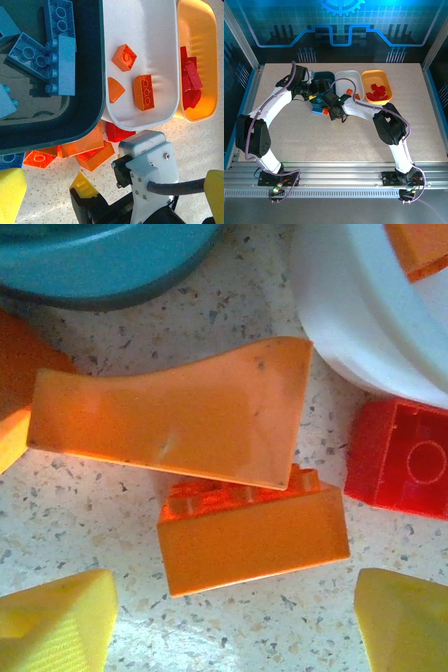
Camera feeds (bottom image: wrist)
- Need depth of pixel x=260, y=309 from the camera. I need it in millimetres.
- About 120 mm.
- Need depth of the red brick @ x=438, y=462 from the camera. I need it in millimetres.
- About 107 mm.
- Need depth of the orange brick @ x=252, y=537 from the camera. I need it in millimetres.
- About 92 mm.
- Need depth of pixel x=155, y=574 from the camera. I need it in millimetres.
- About 121 mm.
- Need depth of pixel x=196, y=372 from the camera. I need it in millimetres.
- About 88 mm.
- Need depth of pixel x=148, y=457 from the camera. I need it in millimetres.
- About 88 mm.
